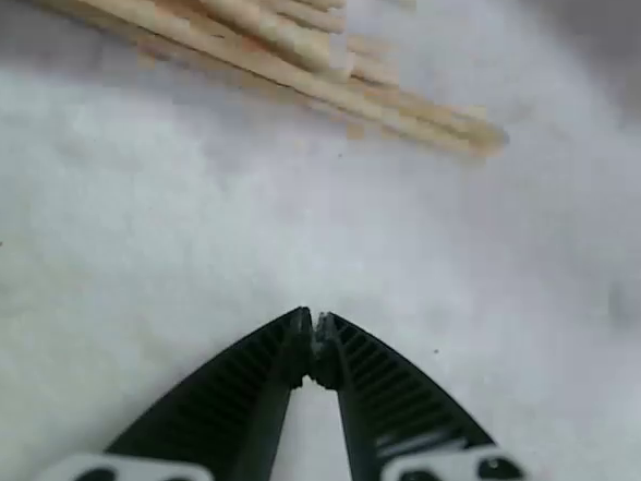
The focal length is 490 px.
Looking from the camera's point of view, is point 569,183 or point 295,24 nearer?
point 295,24

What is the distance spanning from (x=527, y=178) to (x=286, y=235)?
0.076 meters

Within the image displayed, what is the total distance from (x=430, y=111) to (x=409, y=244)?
0.040 metres

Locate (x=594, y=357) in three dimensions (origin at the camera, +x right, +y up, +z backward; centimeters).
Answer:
(8.4, -3.6, -14.7)

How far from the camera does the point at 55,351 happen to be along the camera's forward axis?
0.425 feet

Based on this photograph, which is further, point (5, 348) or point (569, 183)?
point (569, 183)

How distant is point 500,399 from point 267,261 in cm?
7.9

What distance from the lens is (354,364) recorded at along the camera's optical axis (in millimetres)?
106

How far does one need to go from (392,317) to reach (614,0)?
0.422ft

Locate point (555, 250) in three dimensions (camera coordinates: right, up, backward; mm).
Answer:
(72, -3, -149)

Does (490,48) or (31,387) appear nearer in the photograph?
(31,387)

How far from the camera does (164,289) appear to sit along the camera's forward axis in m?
0.134

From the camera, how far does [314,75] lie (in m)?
0.139

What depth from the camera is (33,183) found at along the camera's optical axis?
13.3cm

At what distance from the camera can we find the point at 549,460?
0.142 metres

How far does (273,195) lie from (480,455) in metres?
0.087

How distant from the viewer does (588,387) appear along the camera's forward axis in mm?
146

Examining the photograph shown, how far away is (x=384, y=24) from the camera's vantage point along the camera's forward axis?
0.149 m

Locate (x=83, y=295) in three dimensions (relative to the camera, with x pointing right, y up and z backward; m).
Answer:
(-0.062, -0.014, -0.132)

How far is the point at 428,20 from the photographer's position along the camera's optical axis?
0.151m

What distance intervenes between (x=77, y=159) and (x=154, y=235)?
0.028m
